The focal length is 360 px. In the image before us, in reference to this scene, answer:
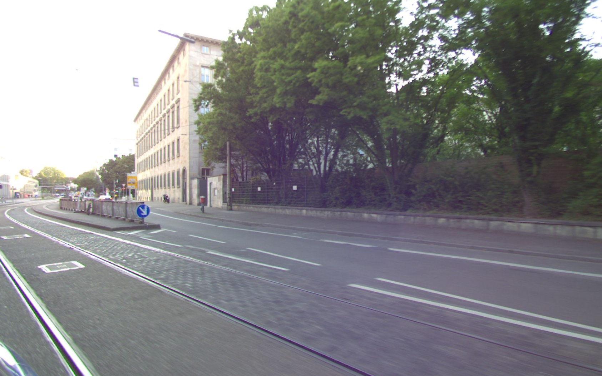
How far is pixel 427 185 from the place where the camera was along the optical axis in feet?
51.4

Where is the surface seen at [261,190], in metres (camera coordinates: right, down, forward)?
(-3.04, 0.21, 27.59)

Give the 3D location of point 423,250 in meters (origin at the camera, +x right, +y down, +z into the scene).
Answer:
(3.56, 1.77, 10.43)

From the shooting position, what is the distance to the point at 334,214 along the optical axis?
19399mm

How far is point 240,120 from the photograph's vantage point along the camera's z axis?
80.8ft

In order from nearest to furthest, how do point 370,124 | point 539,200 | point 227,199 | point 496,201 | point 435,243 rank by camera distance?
1. point 435,243
2. point 539,200
3. point 496,201
4. point 370,124
5. point 227,199

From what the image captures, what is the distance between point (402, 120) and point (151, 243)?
9.49 m

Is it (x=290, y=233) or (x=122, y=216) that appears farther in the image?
(x=122, y=216)

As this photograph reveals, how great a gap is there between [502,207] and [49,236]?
16907 mm

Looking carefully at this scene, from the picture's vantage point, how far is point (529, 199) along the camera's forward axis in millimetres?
12928

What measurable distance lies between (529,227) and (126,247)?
12640 millimetres

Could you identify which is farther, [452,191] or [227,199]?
[227,199]

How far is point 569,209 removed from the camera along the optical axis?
40.1 feet

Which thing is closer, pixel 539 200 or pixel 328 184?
pixel 539 200

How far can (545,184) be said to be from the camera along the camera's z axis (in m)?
13.7

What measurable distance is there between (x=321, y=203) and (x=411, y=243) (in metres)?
10.0

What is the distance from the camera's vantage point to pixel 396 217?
16.0 meters

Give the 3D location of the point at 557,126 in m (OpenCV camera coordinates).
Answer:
(8.56, -1.99, 11.98)

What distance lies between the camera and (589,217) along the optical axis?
37.1ft

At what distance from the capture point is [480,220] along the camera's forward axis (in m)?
13.1

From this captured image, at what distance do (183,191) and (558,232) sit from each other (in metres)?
41.9

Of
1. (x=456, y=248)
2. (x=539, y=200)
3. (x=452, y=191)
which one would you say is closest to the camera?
(x=456, y=248)

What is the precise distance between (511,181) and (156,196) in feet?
196
